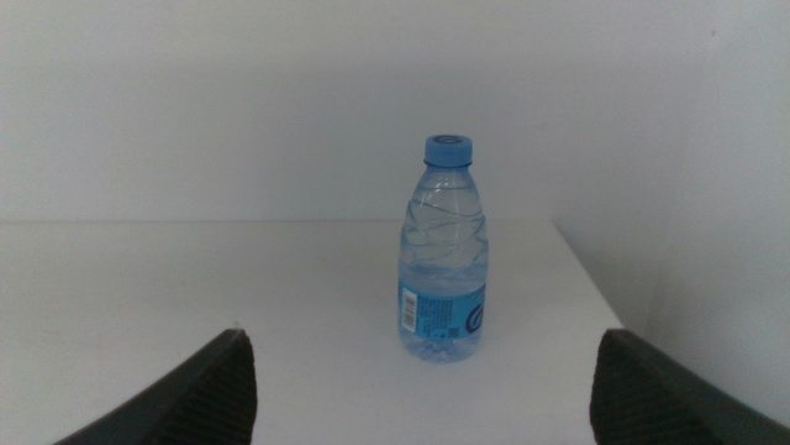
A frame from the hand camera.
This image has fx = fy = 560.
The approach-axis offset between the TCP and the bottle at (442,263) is 26 centimetres.
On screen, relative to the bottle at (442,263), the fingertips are lower.
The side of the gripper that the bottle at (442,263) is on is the right.
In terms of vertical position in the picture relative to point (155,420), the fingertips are further up.
